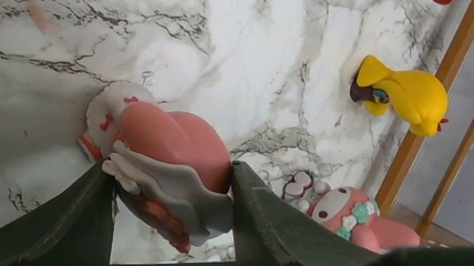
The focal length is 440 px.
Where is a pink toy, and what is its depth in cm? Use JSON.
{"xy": [168, 160], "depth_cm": 12.4}
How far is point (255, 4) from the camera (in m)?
0.20
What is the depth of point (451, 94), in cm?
43.4
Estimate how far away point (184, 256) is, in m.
0.24
